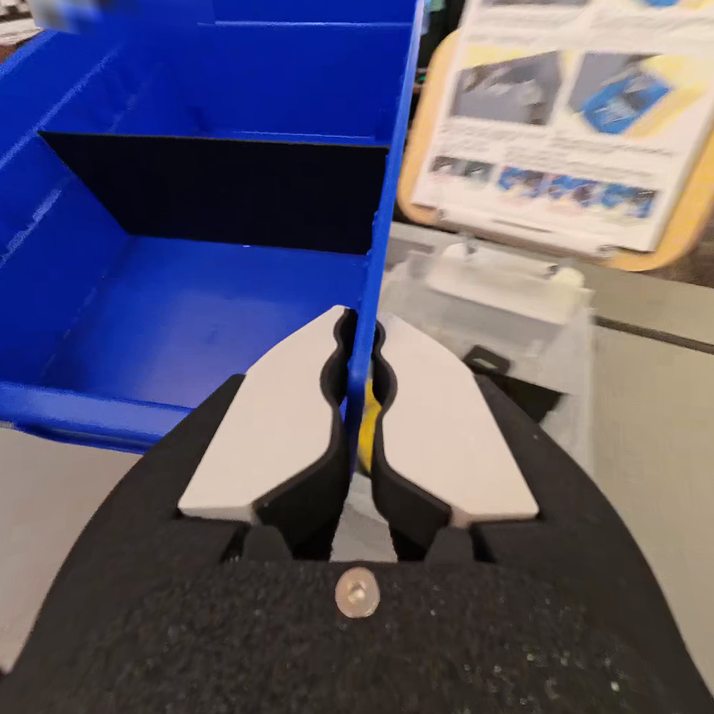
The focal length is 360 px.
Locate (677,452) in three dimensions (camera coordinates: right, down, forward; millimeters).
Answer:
(325, 95, 366)

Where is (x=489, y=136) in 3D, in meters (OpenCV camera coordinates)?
(0.164, -0.276, 0.433)

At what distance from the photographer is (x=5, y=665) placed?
0.852ft

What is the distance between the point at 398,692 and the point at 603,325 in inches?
22.98

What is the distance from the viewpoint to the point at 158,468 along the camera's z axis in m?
0.07

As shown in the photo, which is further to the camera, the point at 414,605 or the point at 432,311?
the point at 432,311

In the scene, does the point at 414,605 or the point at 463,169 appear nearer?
the point at 414,605

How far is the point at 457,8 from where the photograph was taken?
1.27 meters

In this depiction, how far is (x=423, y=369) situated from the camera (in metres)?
0.10

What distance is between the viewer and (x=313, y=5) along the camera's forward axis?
232mm

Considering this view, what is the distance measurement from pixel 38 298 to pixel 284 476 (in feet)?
0.72

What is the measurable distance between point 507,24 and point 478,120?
10.3 cm

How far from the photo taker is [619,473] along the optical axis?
13.83 inches

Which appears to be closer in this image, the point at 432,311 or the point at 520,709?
the point at 520,709

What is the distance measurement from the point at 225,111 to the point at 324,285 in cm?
19.0

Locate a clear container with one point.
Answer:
(490,298)

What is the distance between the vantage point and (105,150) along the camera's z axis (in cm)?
19.5

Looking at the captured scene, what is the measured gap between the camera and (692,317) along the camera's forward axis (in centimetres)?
51.5
